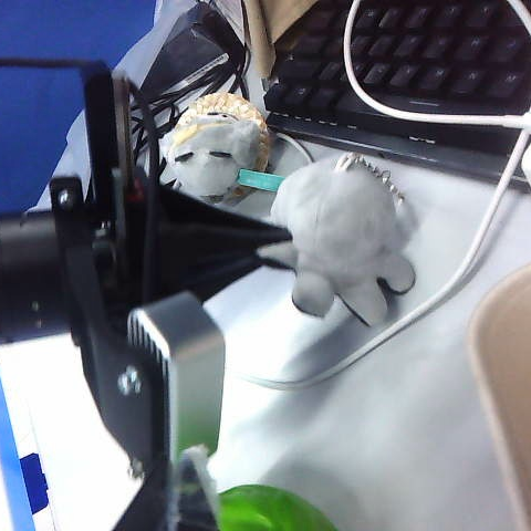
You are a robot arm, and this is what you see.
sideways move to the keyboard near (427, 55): 11.5 centimeters to the right
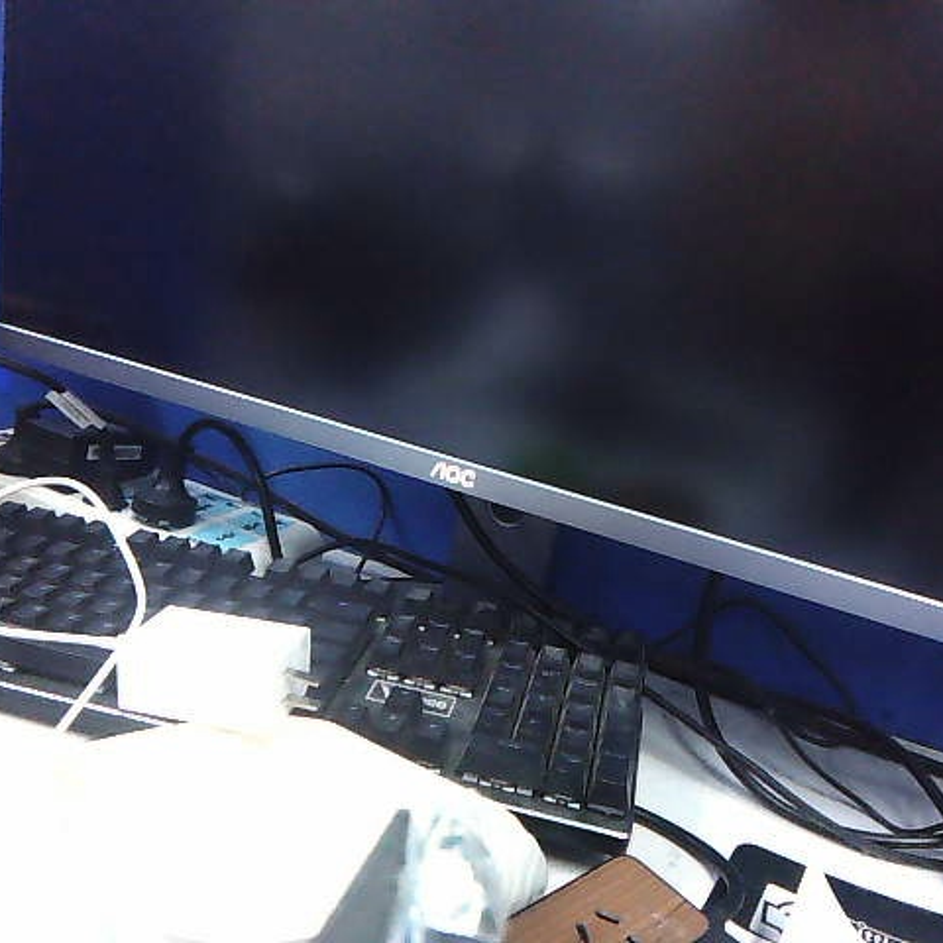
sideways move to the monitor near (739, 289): 10.0 centimeters to the right
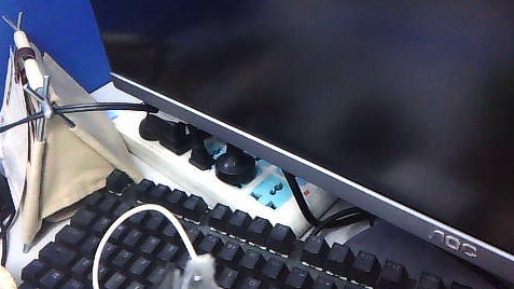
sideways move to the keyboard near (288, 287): 4.9 centimeters to the right
